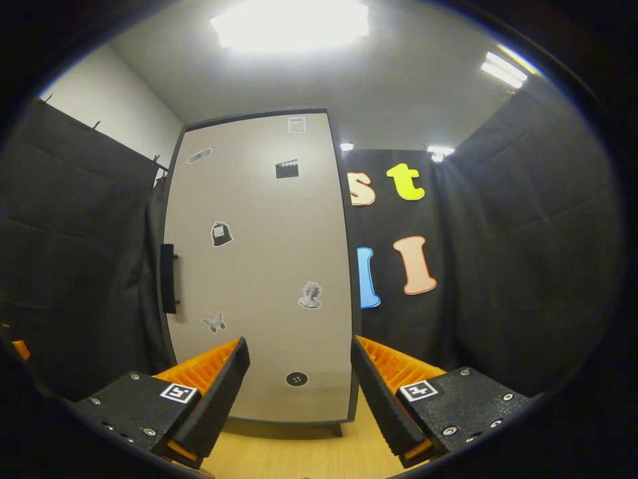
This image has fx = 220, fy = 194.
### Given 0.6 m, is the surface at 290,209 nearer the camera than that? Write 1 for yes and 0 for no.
1

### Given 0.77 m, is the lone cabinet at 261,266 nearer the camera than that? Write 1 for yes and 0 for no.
1

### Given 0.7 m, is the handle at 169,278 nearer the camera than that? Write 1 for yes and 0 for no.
1

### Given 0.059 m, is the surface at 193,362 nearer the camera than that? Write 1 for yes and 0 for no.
0

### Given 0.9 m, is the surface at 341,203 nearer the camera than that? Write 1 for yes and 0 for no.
1

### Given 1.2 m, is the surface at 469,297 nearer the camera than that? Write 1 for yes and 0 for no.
1

